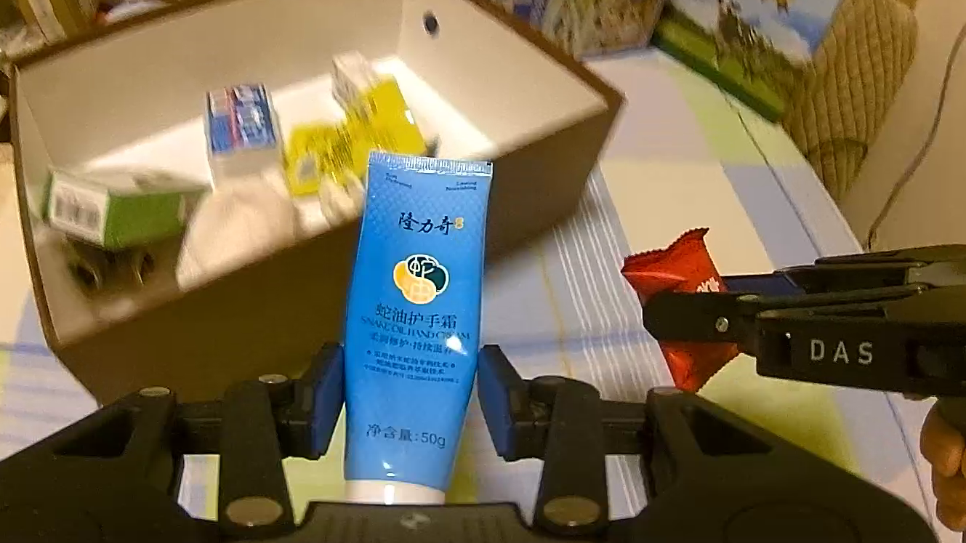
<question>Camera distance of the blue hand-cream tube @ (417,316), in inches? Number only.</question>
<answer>6</answer>
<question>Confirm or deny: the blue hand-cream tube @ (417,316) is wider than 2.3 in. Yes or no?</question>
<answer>No</answer>
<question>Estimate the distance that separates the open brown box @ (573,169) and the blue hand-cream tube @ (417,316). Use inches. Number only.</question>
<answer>8</answer>
